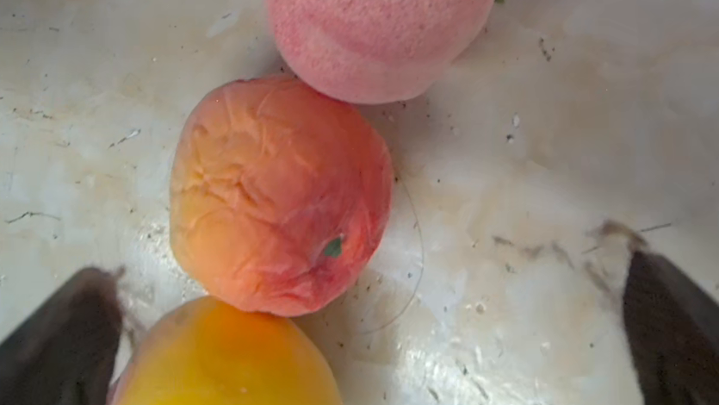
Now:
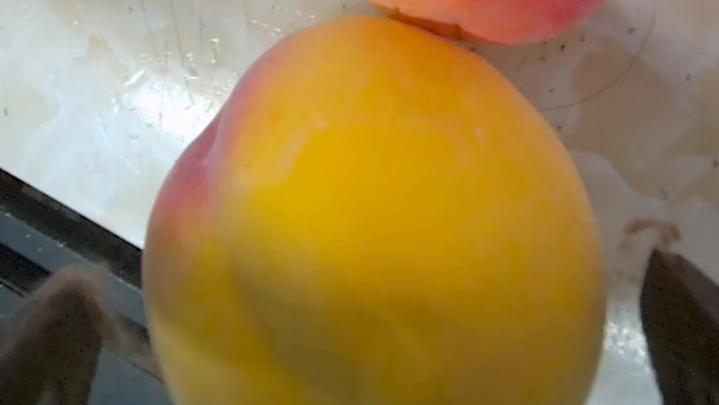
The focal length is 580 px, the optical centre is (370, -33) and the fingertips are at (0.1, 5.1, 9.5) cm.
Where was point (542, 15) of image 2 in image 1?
[298, 304]
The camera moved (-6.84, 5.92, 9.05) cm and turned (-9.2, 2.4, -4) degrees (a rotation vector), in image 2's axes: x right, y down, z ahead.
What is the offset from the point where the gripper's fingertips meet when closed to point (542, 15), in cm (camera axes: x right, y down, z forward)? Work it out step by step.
Same point in image 1: (298, 304)
Lens distortion: small
Corrected for the turn = (298, 304) rotated by (9.2, -2.4, 4) degrees = (261, 185)
Parallax in x = 261 - 542 = -281 px
Pixels from centre = 261 - 370 = -109 px
Depth = (focal length · move right - pixels from centre · move ahead) / parallax = (580 · (-6.84) - (-109) · 9.05) / (-281) = (-3967.2 - (-986.45)) / (-281) = -2980.75 / (-281) = 10.6 cm
Right of the camera = (x - centre x) · depth / focal length = (542 - 370) · 10.6 / 580 = 3.1 cm
Down from the camera = (y - centre y) · depth / focal length = (15 - (-33)) · 10.6 / 580 = 0.9 cm
From the fingertips = (right, down, depth) - fingertips = (3.1, 0.9, 10.6) - (0.1, 5.1, 9.5) = (3.0, -4.2, 1.1) cm
Between the fingers? no
